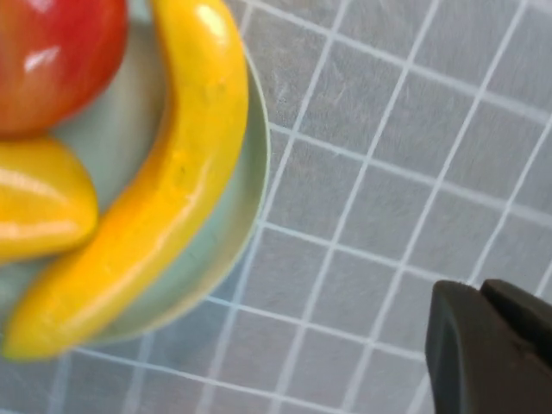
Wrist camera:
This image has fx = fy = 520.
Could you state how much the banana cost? The price of the banana cannot be determined from the photograph.
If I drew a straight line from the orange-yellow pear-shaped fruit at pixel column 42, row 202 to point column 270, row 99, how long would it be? 120 mm
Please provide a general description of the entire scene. A pale green, rounded dish holding a banana, a red fruit and another yellow-orange fruit rests on a grey surface marked with a grid of light lines. The dish is partly cut off at the left side of the view, and a dark gripper part is visible at the lower right.
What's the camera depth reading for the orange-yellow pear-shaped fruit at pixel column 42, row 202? 227 mm
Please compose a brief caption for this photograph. Fruit in a dish on a grey grid-patterned surface
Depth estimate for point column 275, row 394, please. 321 mm
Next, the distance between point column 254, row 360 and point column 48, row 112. 183 mm
